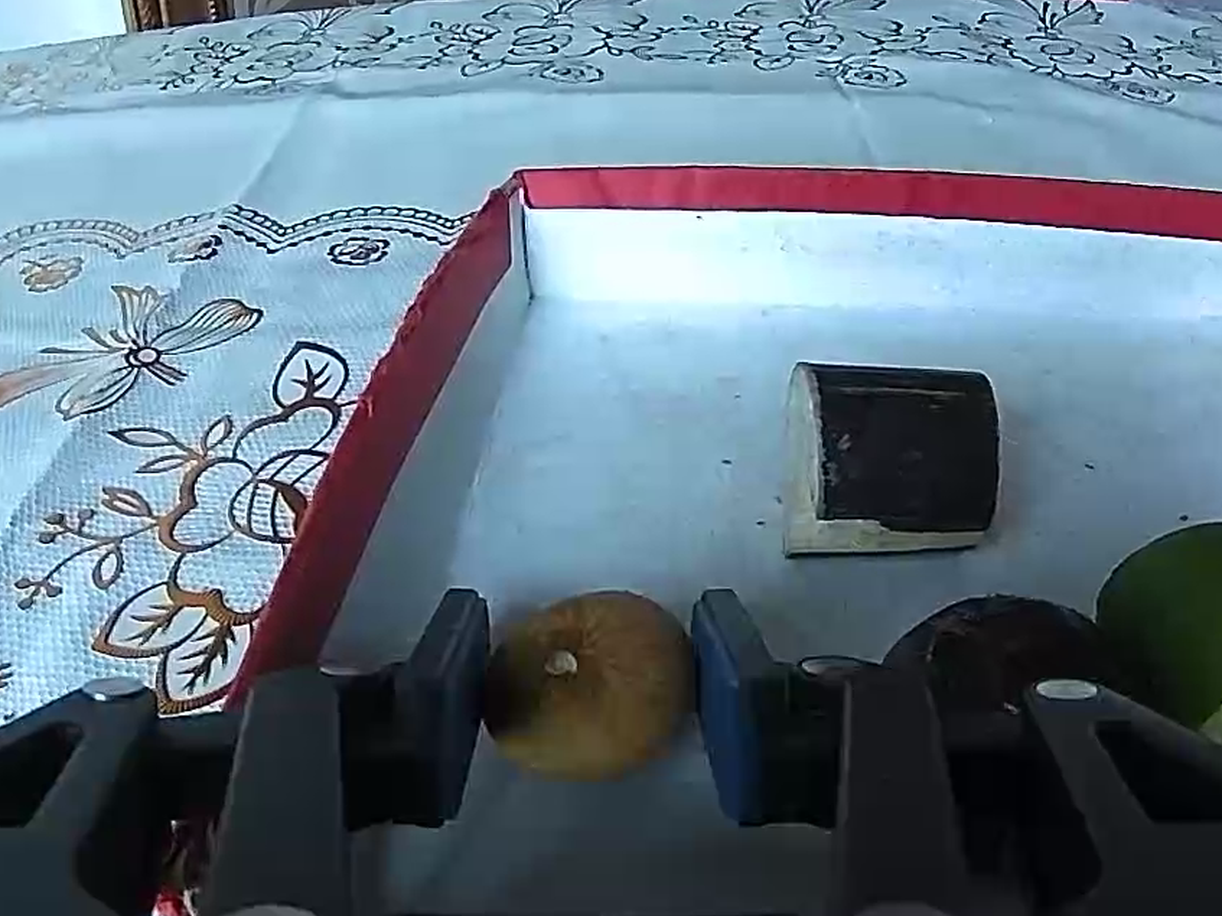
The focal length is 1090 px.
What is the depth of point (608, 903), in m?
0.137
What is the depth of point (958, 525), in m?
0.177
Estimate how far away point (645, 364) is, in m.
0.245
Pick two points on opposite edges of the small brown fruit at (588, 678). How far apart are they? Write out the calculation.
True span ≈ 2.6 cm
Edge pixels: (588, 593), (588, 781)
Span in the image = 781 - 593 = 188 px
